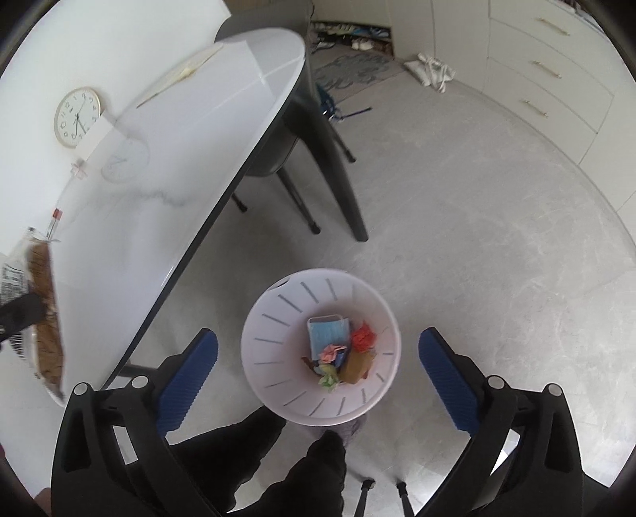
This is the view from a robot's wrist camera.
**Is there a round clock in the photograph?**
Yes, a round clock is visible.

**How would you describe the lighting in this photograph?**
Bright and fairly even.

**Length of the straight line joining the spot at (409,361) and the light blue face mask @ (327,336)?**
17.3 inches.

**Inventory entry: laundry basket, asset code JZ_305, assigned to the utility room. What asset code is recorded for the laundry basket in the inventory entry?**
The recorded asset code is JZ_305.

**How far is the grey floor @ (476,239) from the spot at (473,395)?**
38.7 inches.

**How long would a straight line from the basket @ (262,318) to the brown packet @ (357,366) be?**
8.5 inches.

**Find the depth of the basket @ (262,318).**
16.6 inches.

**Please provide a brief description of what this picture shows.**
The picture shows a view from above of a room in which a gripper is positioned over a round, light-coloured basket holding assorted small items, beside a white table with a marbled top.

